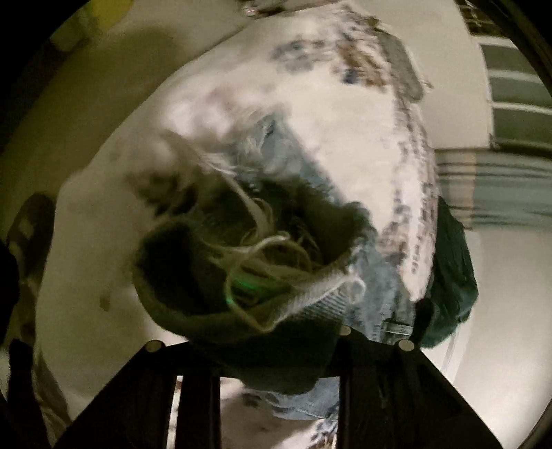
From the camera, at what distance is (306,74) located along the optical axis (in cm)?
20.6

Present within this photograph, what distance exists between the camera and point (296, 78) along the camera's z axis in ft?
0.643

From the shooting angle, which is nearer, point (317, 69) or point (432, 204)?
point (317, 69)

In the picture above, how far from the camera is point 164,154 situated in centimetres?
11.9

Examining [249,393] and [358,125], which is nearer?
[249,393]

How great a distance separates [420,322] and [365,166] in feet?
1.016

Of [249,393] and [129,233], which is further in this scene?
[249,393]

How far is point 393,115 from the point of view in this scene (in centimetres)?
41.5

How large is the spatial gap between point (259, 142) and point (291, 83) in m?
0.101

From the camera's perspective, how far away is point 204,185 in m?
0.131

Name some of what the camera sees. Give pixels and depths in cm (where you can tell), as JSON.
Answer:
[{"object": "bed", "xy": [345, 138], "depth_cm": 26.1}, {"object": "frayed leg hem", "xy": [276, 276]}]

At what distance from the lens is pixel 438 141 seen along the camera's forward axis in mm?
1082

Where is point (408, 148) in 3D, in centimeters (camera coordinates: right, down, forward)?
(38.5, -25.0, 49.8)

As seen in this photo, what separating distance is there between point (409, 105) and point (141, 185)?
87.4 centimetres

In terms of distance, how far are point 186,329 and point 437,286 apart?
49.67 inches

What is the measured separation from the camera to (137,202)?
110mm

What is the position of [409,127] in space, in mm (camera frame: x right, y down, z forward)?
(437, -351, 534)

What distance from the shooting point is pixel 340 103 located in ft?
0.832
